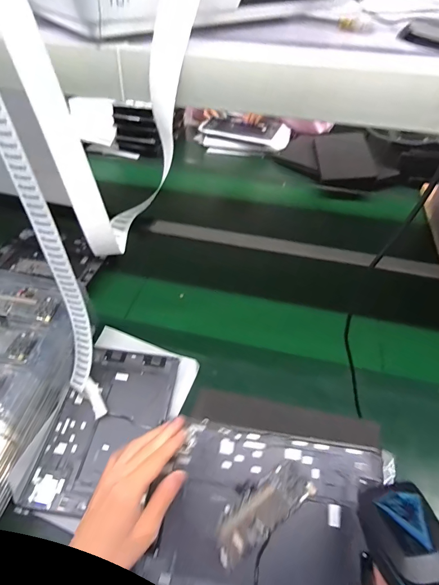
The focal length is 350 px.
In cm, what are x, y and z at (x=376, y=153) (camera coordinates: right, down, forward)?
(46.8, -41.4, 104.4)

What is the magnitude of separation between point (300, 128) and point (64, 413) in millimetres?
1217

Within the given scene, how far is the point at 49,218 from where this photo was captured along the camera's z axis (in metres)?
0.428

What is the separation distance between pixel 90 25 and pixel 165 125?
111 mm

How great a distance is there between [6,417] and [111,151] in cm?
97.6

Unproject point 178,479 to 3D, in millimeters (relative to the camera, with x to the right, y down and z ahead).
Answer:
(-44, 200, 374)

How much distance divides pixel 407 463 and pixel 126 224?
1.815 feet

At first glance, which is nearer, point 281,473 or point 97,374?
point 281,473

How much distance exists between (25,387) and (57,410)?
0.091 m

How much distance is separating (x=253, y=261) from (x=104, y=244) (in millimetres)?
662

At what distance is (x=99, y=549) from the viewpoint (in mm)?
313

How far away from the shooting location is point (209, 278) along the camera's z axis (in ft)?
3.609

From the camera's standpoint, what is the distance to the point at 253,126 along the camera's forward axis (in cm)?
125.7

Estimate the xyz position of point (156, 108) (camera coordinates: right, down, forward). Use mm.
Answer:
(-69, -202, 385)

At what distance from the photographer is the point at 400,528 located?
0.291m

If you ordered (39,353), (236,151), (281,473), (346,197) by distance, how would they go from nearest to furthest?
(281,473), (39,353), (346,197), (236,151)

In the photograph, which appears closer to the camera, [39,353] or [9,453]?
[9,453]

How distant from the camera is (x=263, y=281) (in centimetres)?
108.5

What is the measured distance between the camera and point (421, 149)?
1.001m

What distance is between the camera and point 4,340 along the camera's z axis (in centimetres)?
52.3

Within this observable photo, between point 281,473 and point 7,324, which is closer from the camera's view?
point 281,473

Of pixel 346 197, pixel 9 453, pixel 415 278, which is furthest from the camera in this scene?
pixel 346 197

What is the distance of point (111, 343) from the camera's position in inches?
25.23
